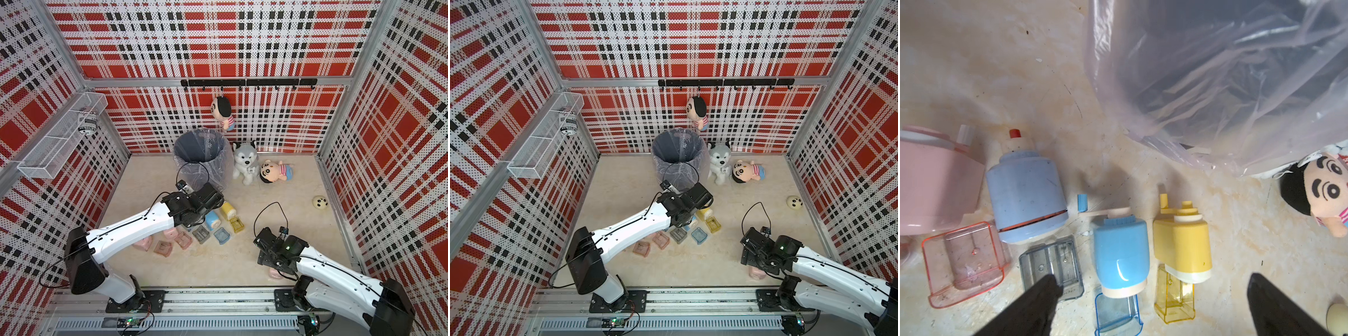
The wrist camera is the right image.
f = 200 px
sideways offset the blue sharpener at (x=1120, y=254) vs gripper
Use centimetres. Answer in JSON. Count left as positive. -> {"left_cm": 2.9}
Looking down the gripper's axis, how far ahead of the tips is the blue sharpener at (x=1120, y=254) in centimetres? Answer in JSON. -> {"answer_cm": 7.5}
